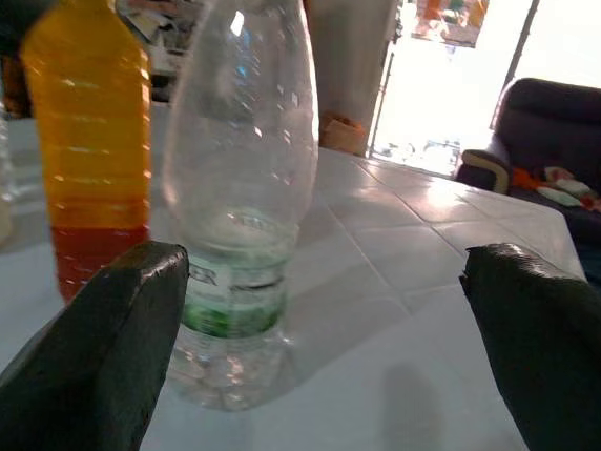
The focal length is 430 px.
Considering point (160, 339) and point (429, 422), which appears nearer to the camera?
point (160, 339)

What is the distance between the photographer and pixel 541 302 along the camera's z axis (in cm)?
7.3

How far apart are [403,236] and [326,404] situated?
24.0 centimetres

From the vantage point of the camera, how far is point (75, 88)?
0.202m

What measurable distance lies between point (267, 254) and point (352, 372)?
0.094m

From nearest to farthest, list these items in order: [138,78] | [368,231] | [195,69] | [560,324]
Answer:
1. [560,324]
2. [195,69]
3. [138,78]
4. [368,231]

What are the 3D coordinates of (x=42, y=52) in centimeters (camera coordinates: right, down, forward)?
(-11.9, -8.0, 19.3)

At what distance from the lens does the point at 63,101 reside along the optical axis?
0.204 metres

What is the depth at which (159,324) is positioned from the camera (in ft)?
0.258

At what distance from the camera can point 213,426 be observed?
19.1 cm

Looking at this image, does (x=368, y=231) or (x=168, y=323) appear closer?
(x=168, y=323)

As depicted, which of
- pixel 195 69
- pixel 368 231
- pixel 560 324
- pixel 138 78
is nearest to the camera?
pixel 560 324

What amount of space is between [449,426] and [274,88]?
176 mm

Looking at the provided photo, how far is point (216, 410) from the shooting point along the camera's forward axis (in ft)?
0.646

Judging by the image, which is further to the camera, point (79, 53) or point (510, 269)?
point (79, 53)

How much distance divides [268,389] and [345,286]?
0.394 feet

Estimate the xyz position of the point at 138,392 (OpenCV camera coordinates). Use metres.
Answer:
(-0.027, 0.028, 0.069)

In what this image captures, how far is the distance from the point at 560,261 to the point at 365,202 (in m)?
0.207

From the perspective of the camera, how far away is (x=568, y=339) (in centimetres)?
6.6

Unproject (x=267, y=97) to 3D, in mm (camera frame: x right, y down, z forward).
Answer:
(-12, -47, 155)

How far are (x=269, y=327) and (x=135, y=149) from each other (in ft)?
0.395

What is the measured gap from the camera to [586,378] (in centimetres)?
6.2

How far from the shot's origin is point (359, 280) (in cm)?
32.7
